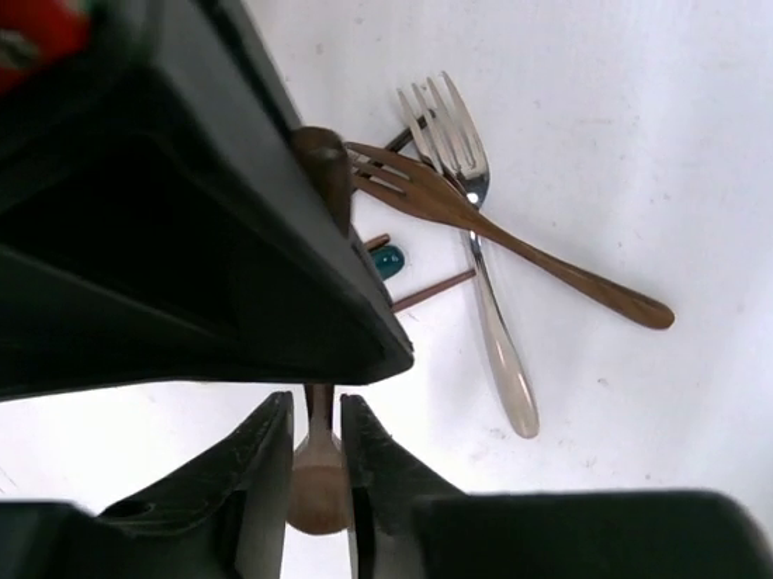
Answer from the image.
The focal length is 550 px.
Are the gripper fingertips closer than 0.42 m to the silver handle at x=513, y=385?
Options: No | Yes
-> Yes
